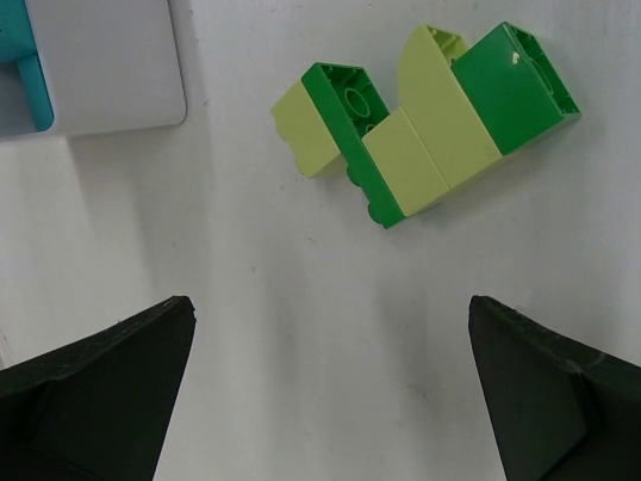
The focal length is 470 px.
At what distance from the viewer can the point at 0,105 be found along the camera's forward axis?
224 millimetres

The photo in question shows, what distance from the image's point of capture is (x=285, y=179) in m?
0.227

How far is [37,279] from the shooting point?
434 mm

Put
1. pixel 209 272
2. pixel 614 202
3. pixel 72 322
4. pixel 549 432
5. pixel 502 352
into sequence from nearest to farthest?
pixel 549 432 < pixel 502 352 < pixel 614 202 < pixel 209 272 < pixel 72 322

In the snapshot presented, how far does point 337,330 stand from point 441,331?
0.056 metres

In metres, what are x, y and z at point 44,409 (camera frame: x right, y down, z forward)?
(-0.047, 0.029, 0.081)

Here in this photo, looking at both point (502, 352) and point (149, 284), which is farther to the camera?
point (149, 284)

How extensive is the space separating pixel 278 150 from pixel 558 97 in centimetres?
12.6

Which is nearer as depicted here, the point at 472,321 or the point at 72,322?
the point at 472,321

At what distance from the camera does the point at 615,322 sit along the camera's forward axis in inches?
5.99

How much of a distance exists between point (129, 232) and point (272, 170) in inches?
5.61

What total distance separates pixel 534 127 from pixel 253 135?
142mm

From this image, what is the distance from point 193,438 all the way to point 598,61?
0.333m

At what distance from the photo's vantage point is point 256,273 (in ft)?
0.836

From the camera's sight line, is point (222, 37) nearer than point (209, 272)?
Yes

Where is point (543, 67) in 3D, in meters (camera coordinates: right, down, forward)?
(0.070, -0.054, 0.143)

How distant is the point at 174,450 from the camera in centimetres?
36.0

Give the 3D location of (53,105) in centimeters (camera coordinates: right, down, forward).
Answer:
(-11.3, -5.7, 20.3)

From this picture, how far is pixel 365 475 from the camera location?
9.50 inches

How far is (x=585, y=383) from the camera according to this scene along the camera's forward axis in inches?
3.00

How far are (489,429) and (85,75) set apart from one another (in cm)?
23.3

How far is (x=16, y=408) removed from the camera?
0.074 metres

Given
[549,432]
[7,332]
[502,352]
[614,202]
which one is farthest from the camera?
[7,332]
